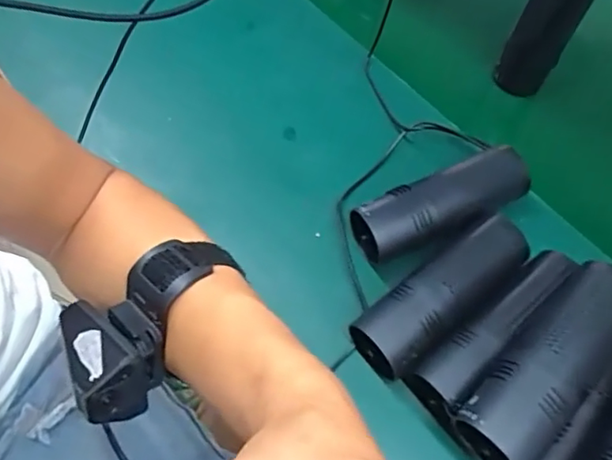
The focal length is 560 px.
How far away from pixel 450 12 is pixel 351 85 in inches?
8.65

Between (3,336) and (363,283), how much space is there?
0.937ft

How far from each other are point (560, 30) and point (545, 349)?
0.335 meters

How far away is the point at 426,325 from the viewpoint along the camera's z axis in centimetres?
44.3

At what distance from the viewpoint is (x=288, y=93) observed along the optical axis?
60.8cm

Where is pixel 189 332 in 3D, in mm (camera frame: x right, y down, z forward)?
(-55, 46, 268)

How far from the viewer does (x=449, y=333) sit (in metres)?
0.439

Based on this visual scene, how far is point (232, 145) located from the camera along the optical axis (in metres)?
0.579

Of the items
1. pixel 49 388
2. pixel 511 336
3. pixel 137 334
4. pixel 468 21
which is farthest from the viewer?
pixel 468 21

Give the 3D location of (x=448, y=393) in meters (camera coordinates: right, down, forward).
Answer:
(0.103, 0.115, 0.419)

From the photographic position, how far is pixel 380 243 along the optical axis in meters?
0.498

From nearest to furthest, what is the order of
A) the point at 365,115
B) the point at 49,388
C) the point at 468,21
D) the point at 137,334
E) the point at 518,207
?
the point at 137,334 → the point at 49,388 → the point at 518,207 → the point at 365,115 → the point at 468,21

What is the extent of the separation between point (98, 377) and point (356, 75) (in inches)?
18.02

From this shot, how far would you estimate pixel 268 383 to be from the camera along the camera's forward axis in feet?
0.764

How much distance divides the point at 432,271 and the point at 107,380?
284 millimetres

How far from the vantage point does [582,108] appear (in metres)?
0.819

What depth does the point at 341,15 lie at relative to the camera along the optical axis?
0.715 meters

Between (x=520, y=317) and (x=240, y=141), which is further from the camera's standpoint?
(x=240, y=141)

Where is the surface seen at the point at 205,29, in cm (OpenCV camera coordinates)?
(-11.7, -23.7, 62.9)

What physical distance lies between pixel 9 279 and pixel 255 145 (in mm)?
263

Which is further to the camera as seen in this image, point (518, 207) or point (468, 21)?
point (468, 21)

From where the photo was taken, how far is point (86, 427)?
1.205 feet

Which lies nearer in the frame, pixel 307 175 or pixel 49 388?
pixel 49 388
